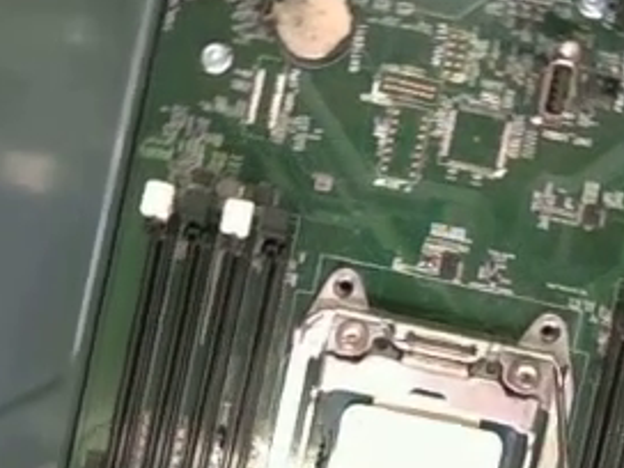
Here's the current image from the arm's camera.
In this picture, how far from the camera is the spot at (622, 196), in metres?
Looking through the camera, the spot at (622, 196) is about 0.237 metres away.
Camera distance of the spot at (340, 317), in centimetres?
The camera is separated from the spot at (340, 317) by 23.9 centimetres.
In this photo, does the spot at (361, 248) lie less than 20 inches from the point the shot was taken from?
Yes.
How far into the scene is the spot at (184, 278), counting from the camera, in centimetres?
Relative to the camera, the spot at (184, 278) sits at a depth of 24.3 centimetres.
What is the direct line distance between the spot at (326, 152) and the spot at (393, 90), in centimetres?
The spot at (326, 152) and the spot at (393, 90) are 2.4 centimetres apart.
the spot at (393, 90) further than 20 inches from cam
No.
